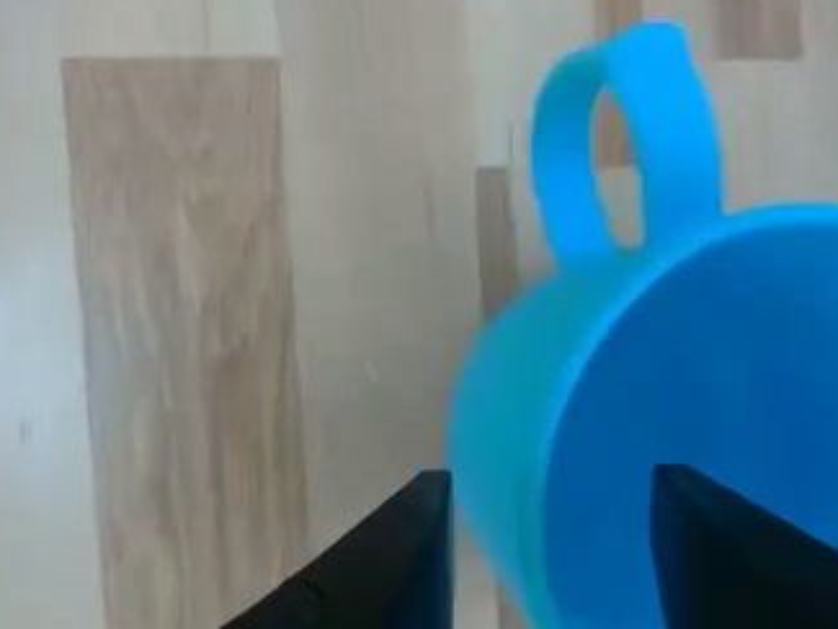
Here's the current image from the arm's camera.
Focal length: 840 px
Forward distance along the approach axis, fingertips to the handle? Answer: 3 cm
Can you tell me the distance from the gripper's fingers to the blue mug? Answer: 7 cm
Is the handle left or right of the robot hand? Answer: Right
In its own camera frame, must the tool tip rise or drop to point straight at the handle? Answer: Up
